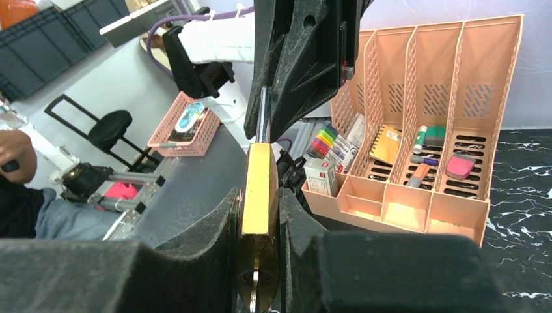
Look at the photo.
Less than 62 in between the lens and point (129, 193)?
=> yes
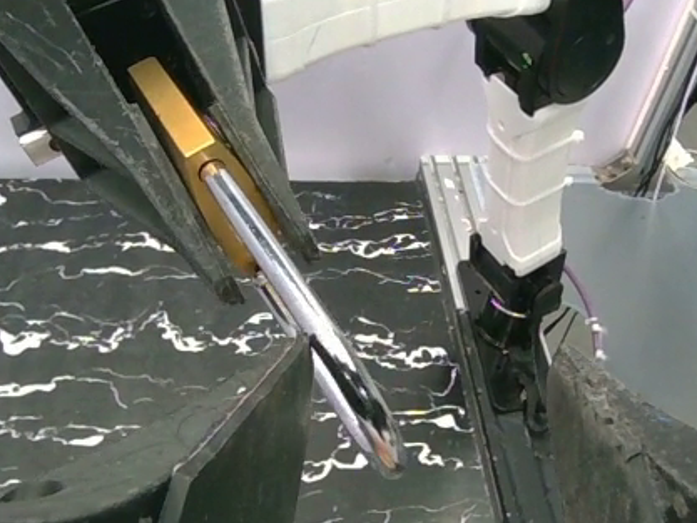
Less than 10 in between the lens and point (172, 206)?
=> yes
